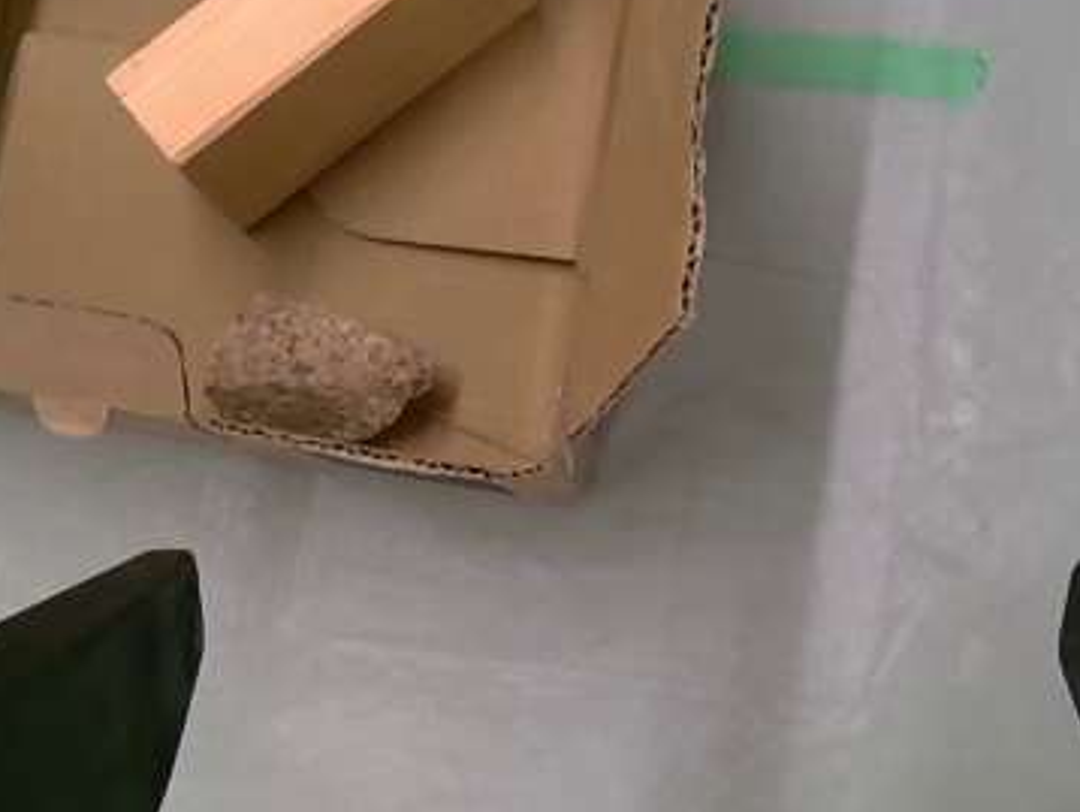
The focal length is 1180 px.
### The rock: how wide?
0.039 metres

### Give me a length estimate for the rock.
0.064 metres

### Measure the straight-line distance from the wooden block at (x=321, y=40) to the rock at (x=294, y=369).
0.096 metres

